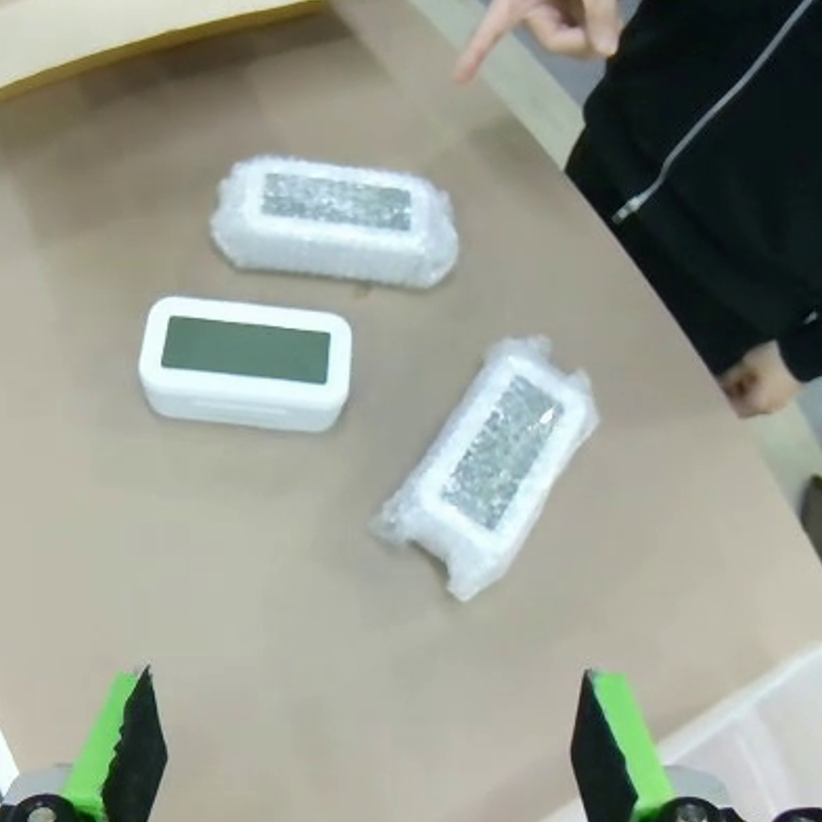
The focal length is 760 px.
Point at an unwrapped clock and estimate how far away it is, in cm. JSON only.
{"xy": [247, 364], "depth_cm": 48.2}
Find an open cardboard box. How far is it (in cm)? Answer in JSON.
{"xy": [116, 9], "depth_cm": 50.5}
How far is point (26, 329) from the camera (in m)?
0.524
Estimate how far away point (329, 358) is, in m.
0.489
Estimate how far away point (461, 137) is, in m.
0.636
